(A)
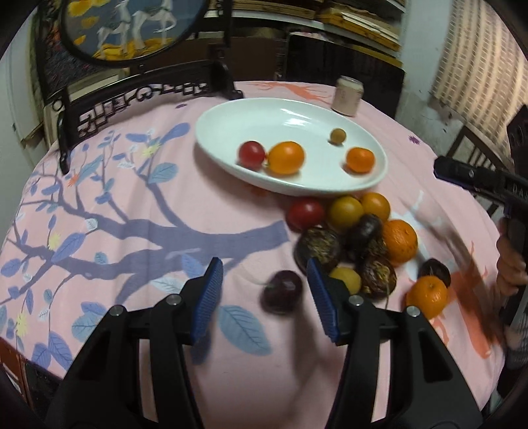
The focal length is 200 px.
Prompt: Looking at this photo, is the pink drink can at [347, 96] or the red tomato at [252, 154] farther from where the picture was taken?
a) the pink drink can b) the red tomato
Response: a

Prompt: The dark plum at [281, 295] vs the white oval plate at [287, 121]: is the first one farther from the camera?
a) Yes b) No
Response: b

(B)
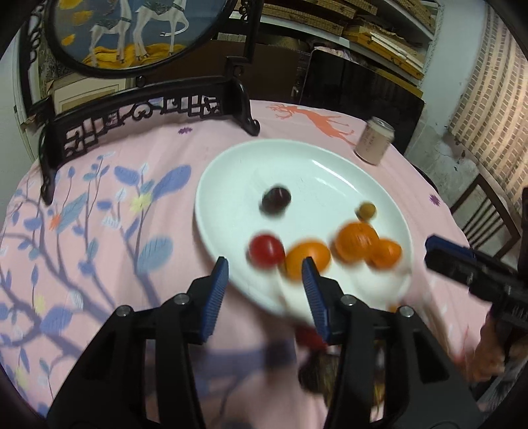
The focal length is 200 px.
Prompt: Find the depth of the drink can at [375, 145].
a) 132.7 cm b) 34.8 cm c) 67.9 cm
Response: b

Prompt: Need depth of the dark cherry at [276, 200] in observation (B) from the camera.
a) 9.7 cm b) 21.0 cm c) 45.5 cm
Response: b

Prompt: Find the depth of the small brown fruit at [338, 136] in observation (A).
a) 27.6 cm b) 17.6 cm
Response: a

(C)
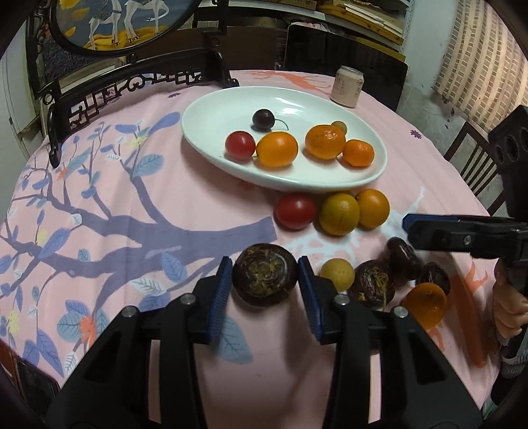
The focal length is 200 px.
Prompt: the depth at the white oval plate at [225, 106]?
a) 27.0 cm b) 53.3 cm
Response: a

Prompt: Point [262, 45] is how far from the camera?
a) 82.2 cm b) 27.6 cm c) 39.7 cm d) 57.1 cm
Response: a

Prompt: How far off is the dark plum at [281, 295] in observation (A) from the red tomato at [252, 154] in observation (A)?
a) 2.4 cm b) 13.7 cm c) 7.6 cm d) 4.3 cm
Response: b

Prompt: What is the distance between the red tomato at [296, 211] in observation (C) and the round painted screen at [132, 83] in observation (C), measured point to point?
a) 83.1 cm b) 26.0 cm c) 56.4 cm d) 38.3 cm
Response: d

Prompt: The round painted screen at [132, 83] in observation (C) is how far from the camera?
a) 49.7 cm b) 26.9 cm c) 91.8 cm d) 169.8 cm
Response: b

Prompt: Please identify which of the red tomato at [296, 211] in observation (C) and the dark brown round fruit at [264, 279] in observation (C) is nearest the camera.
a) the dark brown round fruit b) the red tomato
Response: a

